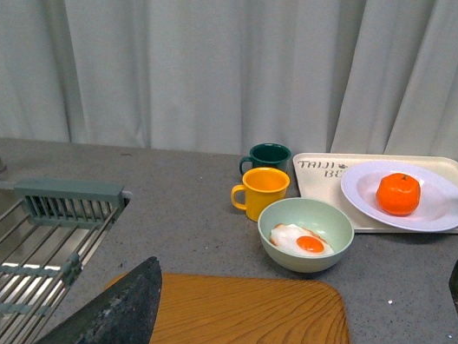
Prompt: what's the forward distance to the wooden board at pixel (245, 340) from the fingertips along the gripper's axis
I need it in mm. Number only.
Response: 171

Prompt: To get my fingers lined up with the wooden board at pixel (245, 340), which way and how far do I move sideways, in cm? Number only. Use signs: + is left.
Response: +3.7

